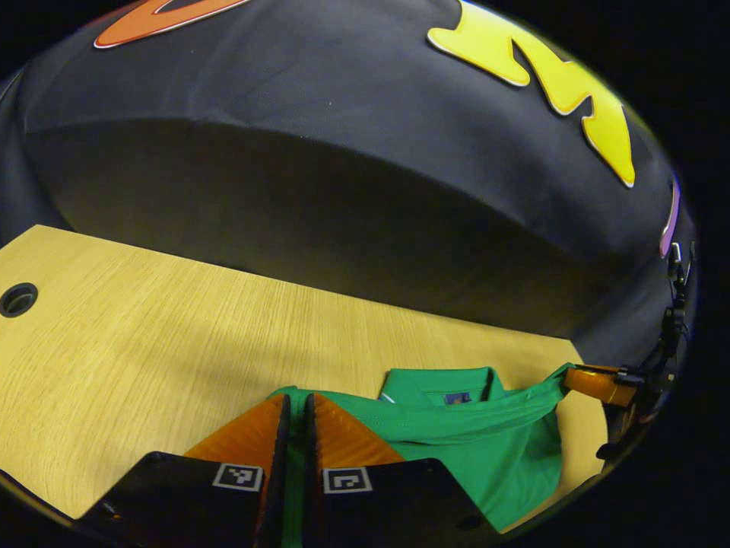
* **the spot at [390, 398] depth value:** 15 cm.
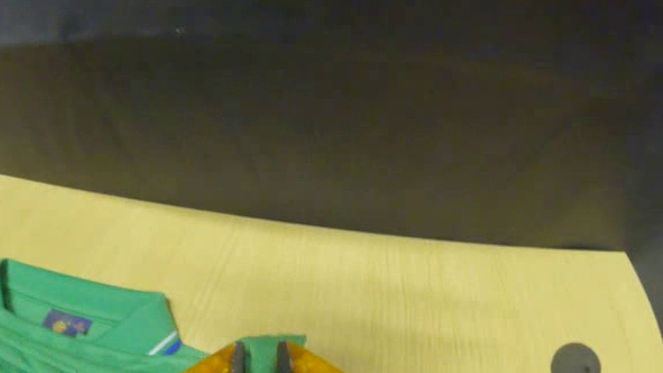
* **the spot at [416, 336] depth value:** 22 cm.
